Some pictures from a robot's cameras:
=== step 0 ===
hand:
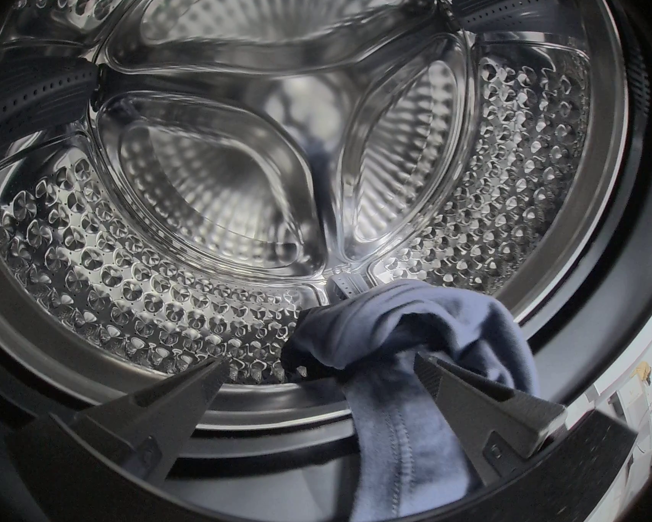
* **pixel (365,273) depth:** 0.325 m
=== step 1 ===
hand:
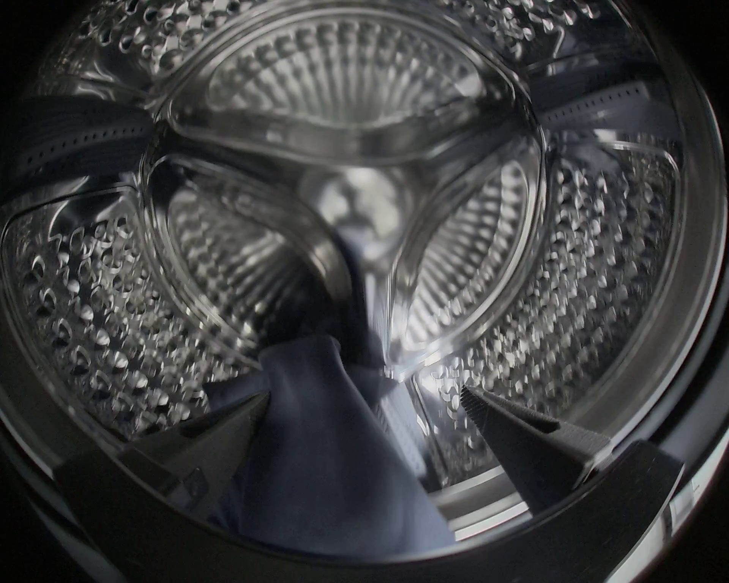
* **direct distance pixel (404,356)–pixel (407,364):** 0.016 m
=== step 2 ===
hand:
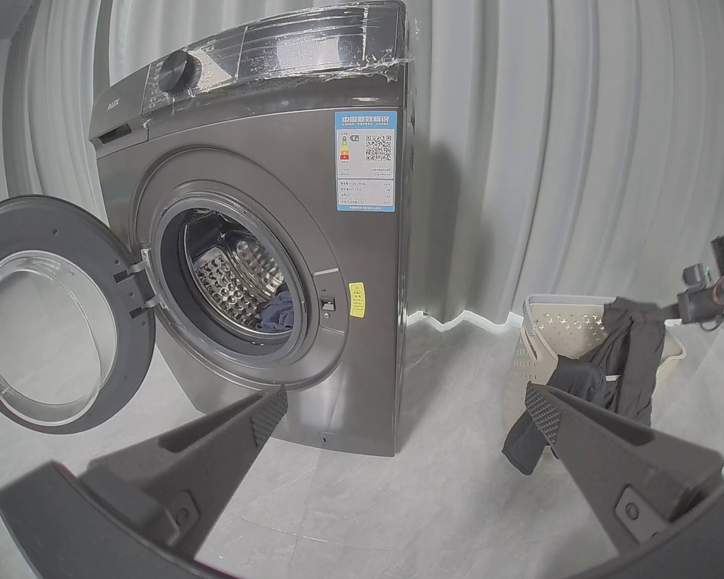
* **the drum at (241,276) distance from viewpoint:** 0.748 m
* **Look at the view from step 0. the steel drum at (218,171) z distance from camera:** 0.200 m
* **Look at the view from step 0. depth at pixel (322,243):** 0.287 m
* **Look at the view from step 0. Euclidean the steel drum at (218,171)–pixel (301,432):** 0.255 m
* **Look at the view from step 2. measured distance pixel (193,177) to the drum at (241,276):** 0.454 m
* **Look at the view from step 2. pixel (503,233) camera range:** 0.812 m
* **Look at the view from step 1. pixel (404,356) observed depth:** 0.274 m
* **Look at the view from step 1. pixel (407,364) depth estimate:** 0.280 m
